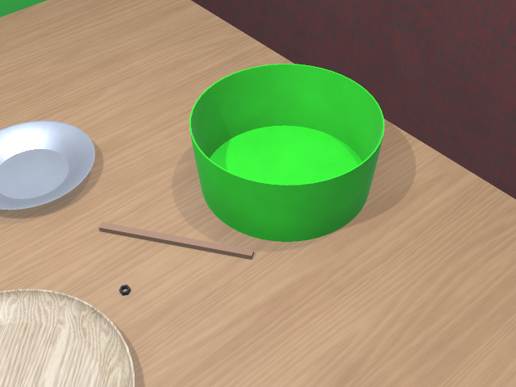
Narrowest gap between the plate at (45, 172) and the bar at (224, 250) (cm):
5.4
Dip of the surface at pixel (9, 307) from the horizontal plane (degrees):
24
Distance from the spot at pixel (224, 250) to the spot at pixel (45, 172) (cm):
25.4
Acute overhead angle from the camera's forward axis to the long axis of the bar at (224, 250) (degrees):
75
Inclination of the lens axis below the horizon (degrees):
45
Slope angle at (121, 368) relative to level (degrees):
27
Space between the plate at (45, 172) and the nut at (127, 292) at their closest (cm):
14.0
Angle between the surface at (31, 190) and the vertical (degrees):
90
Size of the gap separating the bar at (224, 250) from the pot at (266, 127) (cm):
2.2
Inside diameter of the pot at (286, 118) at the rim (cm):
21.0
